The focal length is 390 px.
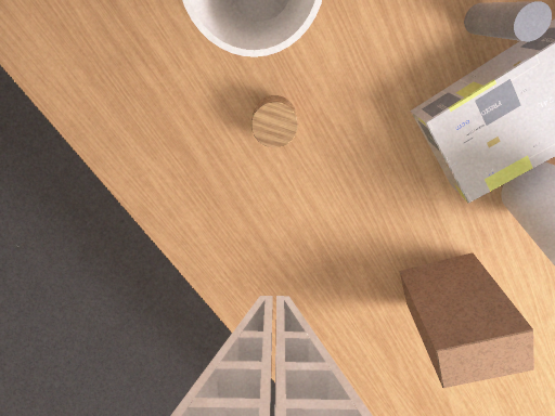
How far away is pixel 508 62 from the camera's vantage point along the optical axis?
253 millimetres

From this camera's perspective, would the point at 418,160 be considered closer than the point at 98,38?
No

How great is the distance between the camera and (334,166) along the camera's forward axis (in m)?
0.311

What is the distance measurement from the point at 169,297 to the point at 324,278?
1.314 feet

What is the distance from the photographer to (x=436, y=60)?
0.274m

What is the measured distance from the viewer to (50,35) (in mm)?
267

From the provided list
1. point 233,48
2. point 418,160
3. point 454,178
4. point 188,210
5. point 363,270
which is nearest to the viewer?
point 233,48

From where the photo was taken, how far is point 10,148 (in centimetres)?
51.4

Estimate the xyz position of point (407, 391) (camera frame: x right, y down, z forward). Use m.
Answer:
(0.145, 0.205, 0.434)

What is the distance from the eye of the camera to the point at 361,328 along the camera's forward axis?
0.391 m

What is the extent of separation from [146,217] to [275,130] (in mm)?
140

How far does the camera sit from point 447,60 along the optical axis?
274mm

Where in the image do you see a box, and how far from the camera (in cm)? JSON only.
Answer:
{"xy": [494, 118], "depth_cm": 25.9}

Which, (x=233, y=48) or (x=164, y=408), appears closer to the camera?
(x=233, y=48)

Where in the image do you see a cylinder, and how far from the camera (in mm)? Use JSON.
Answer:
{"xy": [274, 121], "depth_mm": 271}

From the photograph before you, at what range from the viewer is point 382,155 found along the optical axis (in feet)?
1.005

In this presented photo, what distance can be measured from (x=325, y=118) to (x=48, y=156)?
46.5 centimetres

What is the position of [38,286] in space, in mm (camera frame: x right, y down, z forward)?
(-281, 92, 456)

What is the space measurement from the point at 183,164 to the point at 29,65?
126 millimetres
